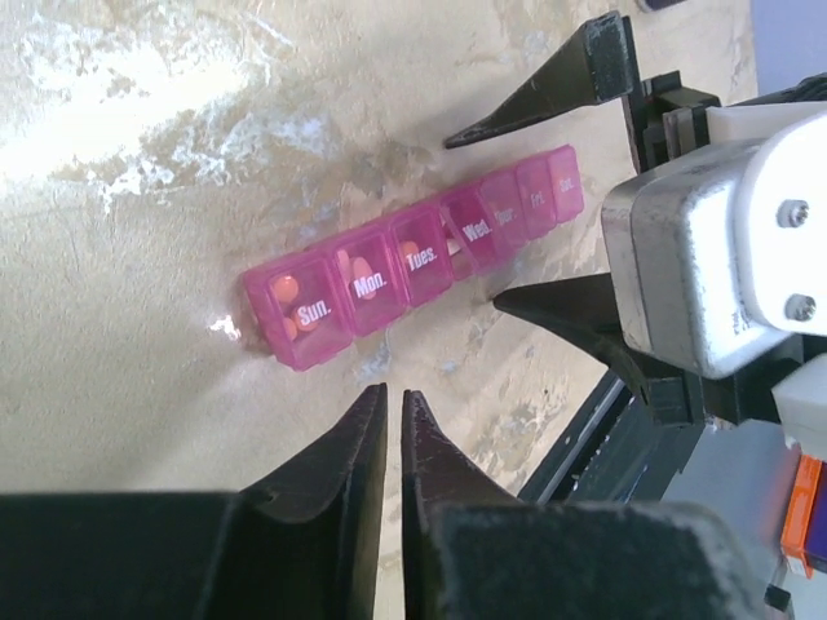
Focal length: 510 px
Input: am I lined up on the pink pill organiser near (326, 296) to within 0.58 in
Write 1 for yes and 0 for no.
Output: 0
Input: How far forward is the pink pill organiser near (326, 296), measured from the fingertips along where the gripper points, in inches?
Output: 1.9 in
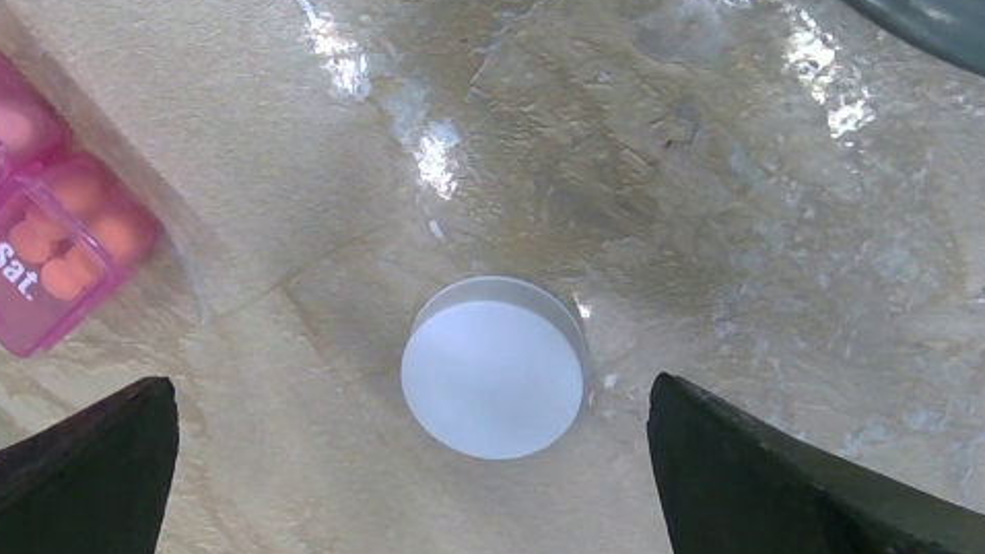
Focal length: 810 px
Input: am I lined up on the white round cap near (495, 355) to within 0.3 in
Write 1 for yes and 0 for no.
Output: 0
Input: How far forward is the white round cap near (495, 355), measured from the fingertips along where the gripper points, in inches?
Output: 0.6 in
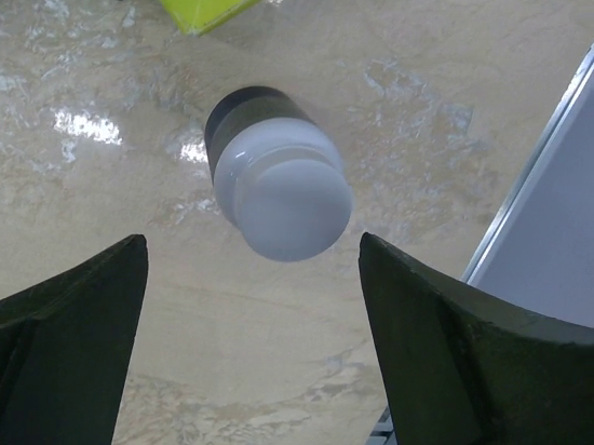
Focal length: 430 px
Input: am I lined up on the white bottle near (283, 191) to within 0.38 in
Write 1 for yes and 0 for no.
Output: 0
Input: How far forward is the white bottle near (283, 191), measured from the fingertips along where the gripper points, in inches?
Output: 0.2 in
